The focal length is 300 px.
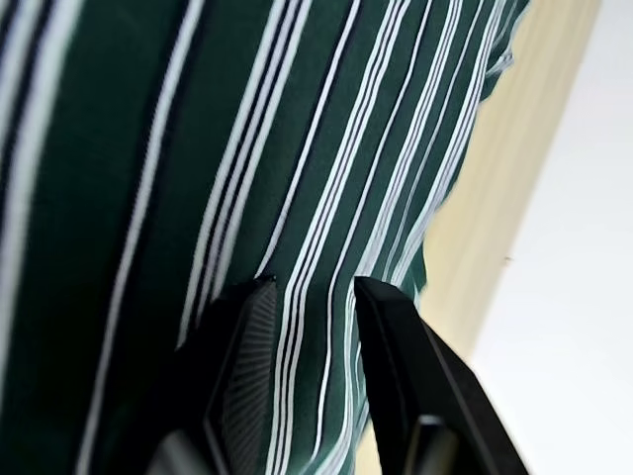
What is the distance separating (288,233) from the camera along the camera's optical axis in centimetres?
9.9

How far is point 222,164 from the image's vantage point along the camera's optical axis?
72 millimetres

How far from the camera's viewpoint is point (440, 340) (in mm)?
66

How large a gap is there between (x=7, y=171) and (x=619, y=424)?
724 mm

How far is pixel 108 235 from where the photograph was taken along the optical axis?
2.26 inches

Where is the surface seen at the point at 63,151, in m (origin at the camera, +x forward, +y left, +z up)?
(0.048, 0.041, 0.017)

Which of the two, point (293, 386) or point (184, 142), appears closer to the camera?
point (184, 142)

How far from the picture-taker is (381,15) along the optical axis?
0.329 feet

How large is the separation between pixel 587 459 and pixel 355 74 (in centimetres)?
68.4

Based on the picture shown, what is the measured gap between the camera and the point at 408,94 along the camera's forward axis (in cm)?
12.8

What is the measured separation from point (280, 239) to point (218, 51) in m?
0.052

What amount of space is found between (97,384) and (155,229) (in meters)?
0.035

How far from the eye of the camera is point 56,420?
0.059 m

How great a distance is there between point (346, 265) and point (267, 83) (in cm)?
7.7

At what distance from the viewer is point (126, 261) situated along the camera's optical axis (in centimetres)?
6.1

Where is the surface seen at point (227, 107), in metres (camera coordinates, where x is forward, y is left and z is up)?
(0.068, 0.020, 0.034)

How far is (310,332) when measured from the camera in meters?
0.123

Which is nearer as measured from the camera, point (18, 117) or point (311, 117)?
point (18, 117)

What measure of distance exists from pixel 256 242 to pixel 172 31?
0.170 feet

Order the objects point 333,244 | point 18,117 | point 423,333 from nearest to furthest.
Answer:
point 18,117, point 423,333, point 333,244

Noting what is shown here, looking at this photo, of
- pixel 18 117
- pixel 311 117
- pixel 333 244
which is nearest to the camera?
pixel 18 117

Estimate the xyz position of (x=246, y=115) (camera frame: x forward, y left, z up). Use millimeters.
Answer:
(73, 17, 34)

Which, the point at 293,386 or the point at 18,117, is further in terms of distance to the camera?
the point at 293,386
